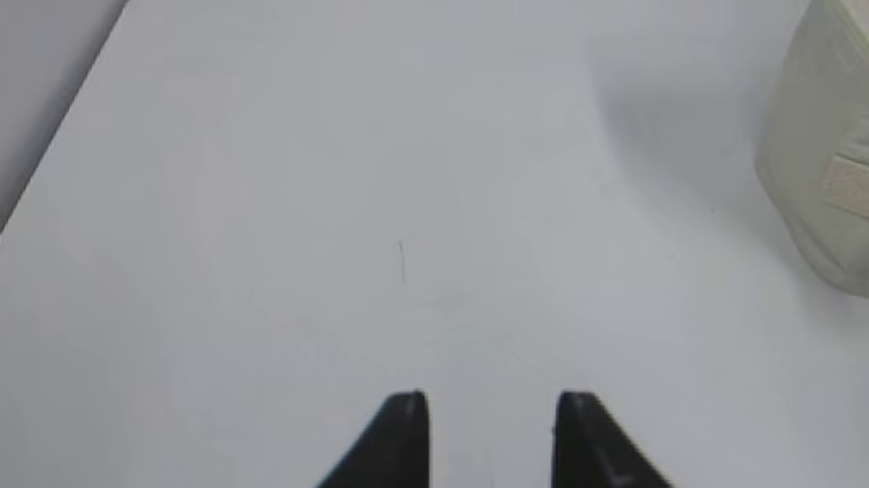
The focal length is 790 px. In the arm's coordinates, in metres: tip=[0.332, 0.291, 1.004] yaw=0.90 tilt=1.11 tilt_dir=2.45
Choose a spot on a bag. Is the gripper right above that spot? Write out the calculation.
Bag: at (861, 154)
Spot straight below the gripper: below the picture
Offset right in the picture ≈ 0.208 m
Offset up in the picture ≈ 0.262 m
Picture right, in the arm's axes = (cos(yaw), sin(yaw)) = (cos(0.90), sin(0.90)) = (0.622, 0.783)
Picture up, in the arm's axes = (-sin(yaw), cos(yaw)) = (-0.783, 0.622)
Move = offset right × picture right + offset up × picture up = 0.208 × (0.622, 0.783) + 0.262 × (-0.783, 0.622) = (-0.076, 0.326) m
Goal = tip + move = (0.332, 0.291) + (-0.076, 0.326) = (0.256, 0.617) m
Length of the move = √((-0.076)² + 0.326²) = 0.335 m
Lined up (within 0.02 m)? 0.335 ≥ 0.02, so no
